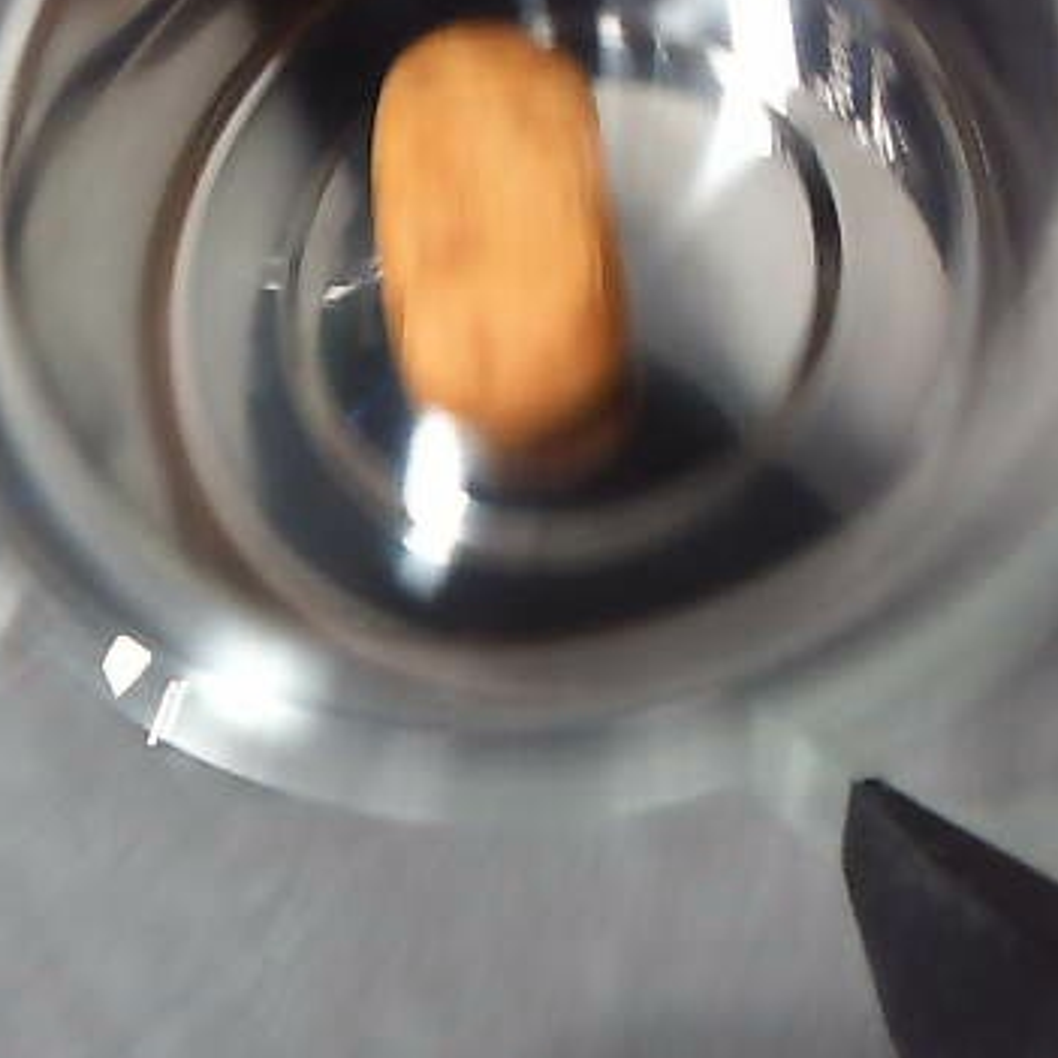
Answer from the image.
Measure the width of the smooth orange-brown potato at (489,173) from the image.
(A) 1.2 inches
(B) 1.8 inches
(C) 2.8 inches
(B) 1.8 inches
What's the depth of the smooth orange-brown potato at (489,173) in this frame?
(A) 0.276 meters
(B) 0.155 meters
(A) 0.276 meters
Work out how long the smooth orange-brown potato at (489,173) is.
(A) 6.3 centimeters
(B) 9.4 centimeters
(B) 9.4 centimeters
